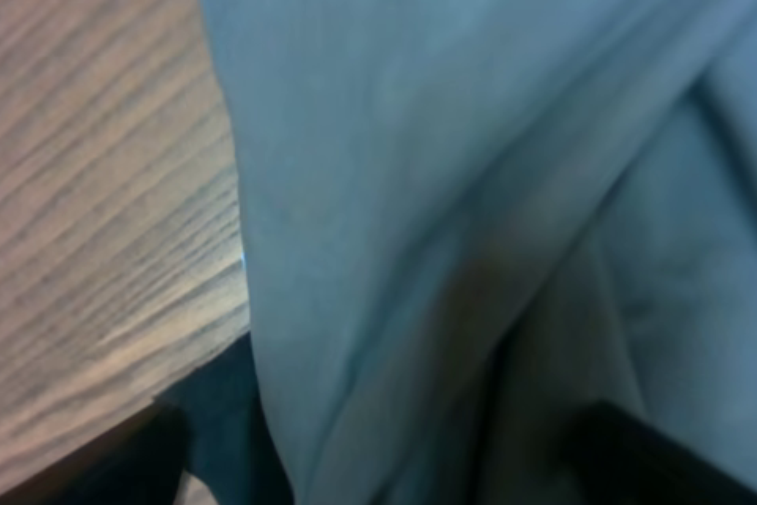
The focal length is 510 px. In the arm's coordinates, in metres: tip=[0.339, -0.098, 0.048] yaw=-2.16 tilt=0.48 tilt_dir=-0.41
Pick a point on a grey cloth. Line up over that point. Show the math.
Grey cloth: at (563, 142)
Spot straight below the gripper: (400, 363)
Gap right in the picture ≈ 0.044 m
Gap up in the picture ≈ 0.063 m
Picture right, in the arm's axes = (cos(yaw), sin(yaw)) = (cos(-2.16), sin(-2.16)) = (-0.556, -0.831)
Picture up, in the arm's axes = (-sin(yaw), cos(yaw)) = (0.831, -0.556)
Move = gap right · picture right + gap up · picture up = 0.044 · (-0.556, -0.831) + 0.063 · (0.831, -0.556) = (0.028, -0.072) m
New position = tip + move = (0.339, -0.098) + (0.028, -0.072) = (0.367, -0.170) m
Distance to move = √(0.028² + (-0.072)²) = 0.077 m
Already lined up (within 0.02 m)? 0.077 ≥ 0.02, so no
